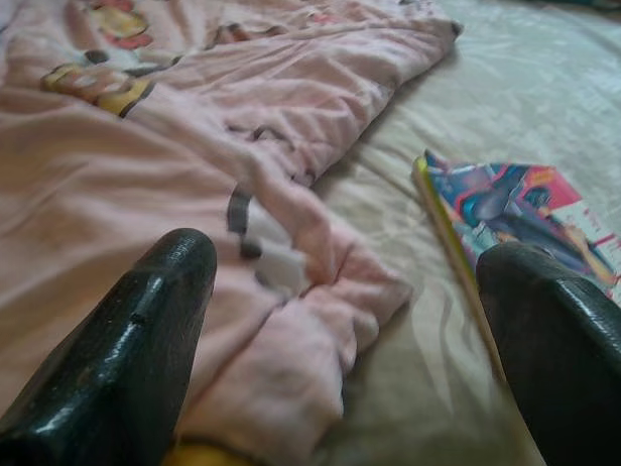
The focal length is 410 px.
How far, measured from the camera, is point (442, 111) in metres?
0.471

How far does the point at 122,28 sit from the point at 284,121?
0.310 metres

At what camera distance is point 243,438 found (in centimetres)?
14.5

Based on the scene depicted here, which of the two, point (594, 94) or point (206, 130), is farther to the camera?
point (594, 94)

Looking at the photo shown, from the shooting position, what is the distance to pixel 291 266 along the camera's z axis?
8.11 inches

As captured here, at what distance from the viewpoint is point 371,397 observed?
217mm

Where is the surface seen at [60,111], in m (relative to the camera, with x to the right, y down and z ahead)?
(-0.136, -0.066, 0.223)

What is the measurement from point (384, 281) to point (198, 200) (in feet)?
0.380

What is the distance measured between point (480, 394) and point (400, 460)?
0.057 meters

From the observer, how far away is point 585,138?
46.9cm

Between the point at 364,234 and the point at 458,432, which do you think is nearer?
the point at 458,432

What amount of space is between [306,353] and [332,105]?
24.3 centimetres

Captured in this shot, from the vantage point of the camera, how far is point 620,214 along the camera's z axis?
0.360 m

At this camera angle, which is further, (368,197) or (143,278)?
(368,197)

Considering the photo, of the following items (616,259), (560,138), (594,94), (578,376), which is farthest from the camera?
(594,94)

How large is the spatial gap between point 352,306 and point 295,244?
0.045 m

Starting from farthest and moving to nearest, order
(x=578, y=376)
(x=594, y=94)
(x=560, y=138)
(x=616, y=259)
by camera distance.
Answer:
1. (x=594, y=94)
2. (x=560, y=138)
3. (x=616, y=259)
4. (x=578, y=376)

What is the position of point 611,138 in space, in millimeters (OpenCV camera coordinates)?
(360, -113, 477)

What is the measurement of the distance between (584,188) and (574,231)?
97mm

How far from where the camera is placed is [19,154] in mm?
217

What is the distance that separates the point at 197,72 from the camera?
381mm

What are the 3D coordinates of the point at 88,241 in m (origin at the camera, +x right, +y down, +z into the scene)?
(-0.095, 0.004, 0.175)

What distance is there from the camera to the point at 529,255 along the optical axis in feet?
0.278
